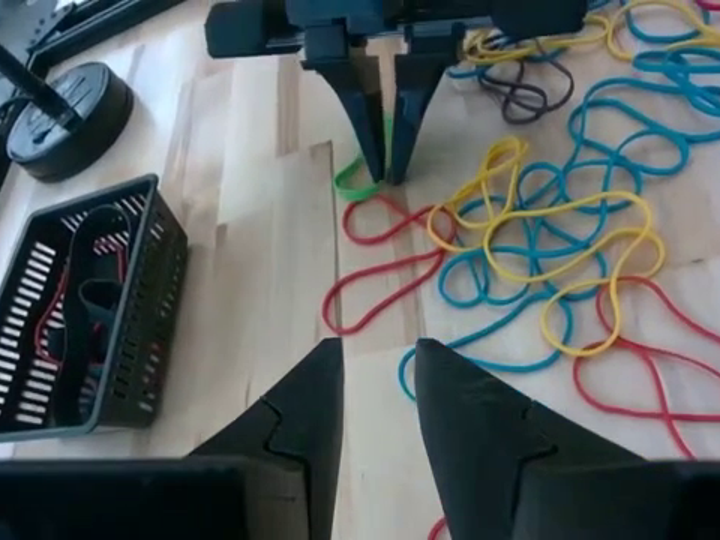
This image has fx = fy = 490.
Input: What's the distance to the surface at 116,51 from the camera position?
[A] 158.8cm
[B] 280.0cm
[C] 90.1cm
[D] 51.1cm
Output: D
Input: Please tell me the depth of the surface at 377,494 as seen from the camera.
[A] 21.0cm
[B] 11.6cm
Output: A
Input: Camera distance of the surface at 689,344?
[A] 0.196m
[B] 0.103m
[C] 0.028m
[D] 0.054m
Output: A
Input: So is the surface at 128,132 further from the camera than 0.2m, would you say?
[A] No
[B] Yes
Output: B
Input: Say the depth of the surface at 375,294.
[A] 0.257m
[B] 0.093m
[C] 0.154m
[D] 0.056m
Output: A
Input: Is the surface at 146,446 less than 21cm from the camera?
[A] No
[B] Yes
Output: A
